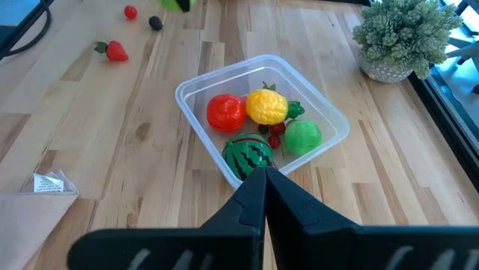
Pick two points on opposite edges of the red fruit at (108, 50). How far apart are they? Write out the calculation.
Actual span ≈ 5.1 cm
Edges: (95, 50), (123, 50)
Span in the image = 123 − 95 = 28 px
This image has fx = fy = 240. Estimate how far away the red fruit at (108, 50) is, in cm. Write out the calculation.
Distance = focal length × actual span ÷ span in the image = 240 × 5.1 ÷ 28 = 43.7 cm
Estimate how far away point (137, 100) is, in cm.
39.4
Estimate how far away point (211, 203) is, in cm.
30.5
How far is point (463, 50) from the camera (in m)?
2.851
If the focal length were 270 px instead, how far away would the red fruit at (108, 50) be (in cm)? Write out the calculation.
Distance = focal length × actual span ÷ span in the image = 270 × 5.1 ÷ 28 = 49.2 cm
